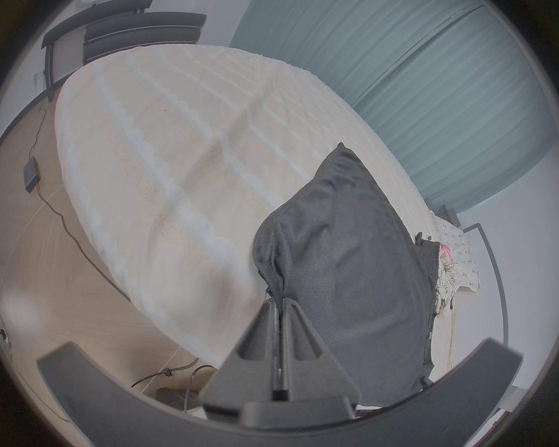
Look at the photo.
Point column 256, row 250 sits 13 cm from the camera.
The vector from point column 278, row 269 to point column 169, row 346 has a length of 11 cm.
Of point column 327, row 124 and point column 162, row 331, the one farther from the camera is point column 327, row 124.
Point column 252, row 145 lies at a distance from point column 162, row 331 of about 22 cm.
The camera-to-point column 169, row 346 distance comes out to 8 cm.
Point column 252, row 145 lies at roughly 18 cm from the camera.
